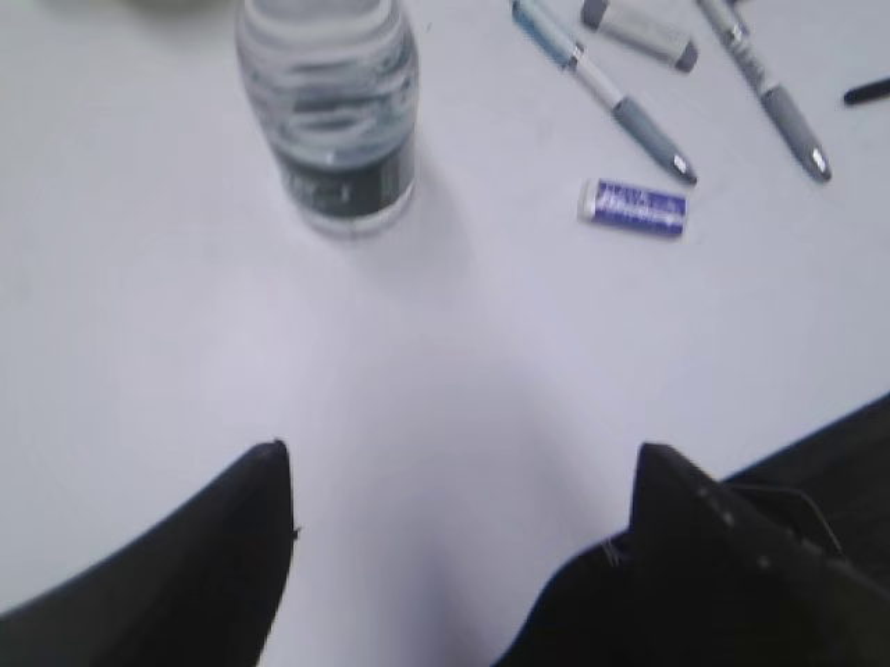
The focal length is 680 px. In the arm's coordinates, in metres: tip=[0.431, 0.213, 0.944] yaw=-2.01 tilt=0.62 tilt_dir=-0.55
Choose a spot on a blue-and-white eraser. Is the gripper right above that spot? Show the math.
Blue-and-white eraser: at (633, 204)
Going straight down, the gripper lands at: (423, 490)
Offset right in the picture ≈ 0.098 m
Offset up in the picture ≈ 0.131 m
Picture right, in the arm's axes = (cos(yaw), sin(yaw)) = (cos(-2.01), sin(-2.01)) = (-0.425, -0.905)
Picture up, in the arm's axes = (-sin(yaw), cos(yaw)) = (0.905, -0.425)
Move = offset right · picture right + offset up · picture up = 0.098 · (-0.425, -0.905) + 0.131 · (0.905, -0.425) = (0.077, -0.144) m
Goal = tip + move = (0.431, 0.213) + (0.077, -0.144) = (0.508, 0.069) m
Distance to move = √(0.077² + (-0.144)²) = 0.163 m
Lined up (within 0.02 m)? 0.163 ≥ 0.02, so no
